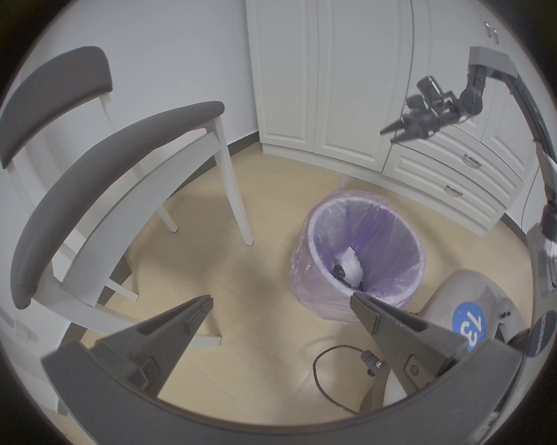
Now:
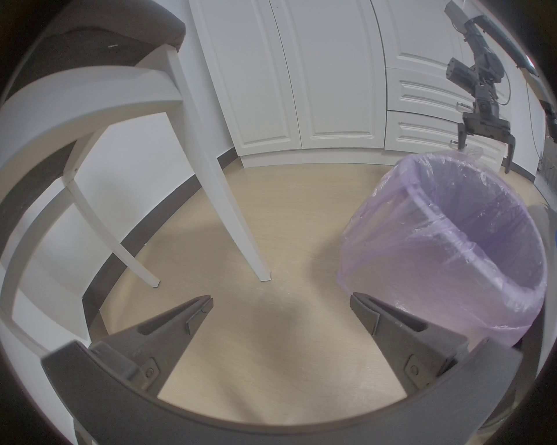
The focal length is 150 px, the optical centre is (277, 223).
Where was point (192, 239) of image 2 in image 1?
[207, 204]
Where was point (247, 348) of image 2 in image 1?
[224, 280]
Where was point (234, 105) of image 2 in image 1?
[266, 99]
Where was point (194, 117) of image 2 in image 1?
[225, 155]
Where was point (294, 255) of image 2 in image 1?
[272, 235]
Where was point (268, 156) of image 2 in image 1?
[284, 149]
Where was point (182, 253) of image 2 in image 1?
[198, 213]
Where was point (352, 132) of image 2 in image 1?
[357, 151]
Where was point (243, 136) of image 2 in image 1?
[267, 128]
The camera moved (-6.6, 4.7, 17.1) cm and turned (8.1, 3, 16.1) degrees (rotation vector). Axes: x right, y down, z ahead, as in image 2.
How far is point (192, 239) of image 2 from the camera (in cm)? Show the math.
Same point in image 1: (207, 204)
Lens distortion: too large to triangulate
Depth by eye ≈ 49.6 cm
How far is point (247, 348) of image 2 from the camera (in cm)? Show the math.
Same point in image 1: (224, 280)
Lens distortion: too large to triangulate
Depth by eye ≈ 22.8 cm
